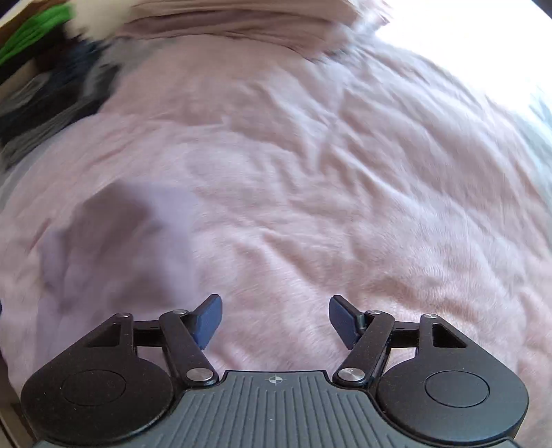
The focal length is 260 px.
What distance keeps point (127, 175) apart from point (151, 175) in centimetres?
3.6

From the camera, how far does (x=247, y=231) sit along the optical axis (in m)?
0.241

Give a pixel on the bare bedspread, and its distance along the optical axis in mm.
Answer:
[327, 189], 274 mm

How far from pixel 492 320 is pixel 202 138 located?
402 mm

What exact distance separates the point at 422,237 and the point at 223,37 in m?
0.620

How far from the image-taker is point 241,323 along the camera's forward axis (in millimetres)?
191

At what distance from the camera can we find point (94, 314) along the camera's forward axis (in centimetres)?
18.4

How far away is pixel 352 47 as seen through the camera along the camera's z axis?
0.475m

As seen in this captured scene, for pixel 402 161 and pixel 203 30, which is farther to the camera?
pixel 203 30

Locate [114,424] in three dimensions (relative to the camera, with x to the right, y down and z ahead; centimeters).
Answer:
(-3.3, 4.0, 3.3)

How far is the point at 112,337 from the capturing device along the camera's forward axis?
0.071 meters

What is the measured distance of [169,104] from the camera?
0.378 m

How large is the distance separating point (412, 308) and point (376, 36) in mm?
724

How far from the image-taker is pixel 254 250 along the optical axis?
0.229 m

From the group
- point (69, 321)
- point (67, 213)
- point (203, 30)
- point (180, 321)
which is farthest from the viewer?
point (203, 30)

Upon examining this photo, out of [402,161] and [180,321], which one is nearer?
[180,321]

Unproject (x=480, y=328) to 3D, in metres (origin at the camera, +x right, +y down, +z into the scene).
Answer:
(0.196, 0.095, 0.174)

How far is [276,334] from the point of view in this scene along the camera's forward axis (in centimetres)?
18.6
